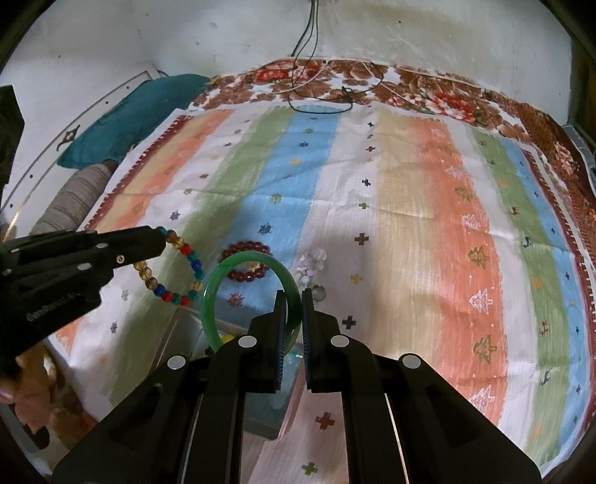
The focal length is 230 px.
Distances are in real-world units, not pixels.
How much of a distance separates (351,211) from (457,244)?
6.74 inches

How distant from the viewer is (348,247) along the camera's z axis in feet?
0.985

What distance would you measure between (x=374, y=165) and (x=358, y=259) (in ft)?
0.658

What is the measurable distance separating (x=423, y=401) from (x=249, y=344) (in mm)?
61

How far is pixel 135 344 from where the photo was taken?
239mm

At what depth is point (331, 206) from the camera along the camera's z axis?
1.127ft

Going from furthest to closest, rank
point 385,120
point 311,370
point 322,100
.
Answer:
point 322,100 → point 385,120 → point 311,370

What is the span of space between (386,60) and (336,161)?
2.076ft

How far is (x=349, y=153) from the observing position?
0.421m

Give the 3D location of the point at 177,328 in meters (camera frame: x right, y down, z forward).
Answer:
(-0.149, 0.106, 0.244)

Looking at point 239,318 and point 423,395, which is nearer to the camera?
point 423,395

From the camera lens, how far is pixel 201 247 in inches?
13.11

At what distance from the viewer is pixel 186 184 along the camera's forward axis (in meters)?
0.435

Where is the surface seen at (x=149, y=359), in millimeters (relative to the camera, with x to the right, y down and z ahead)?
(-195, 154, 227)

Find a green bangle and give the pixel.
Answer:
(246, 257)

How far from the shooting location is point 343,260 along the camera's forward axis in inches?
11.41

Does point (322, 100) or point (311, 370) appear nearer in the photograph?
point (311, 370)

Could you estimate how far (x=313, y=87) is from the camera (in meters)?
0.647
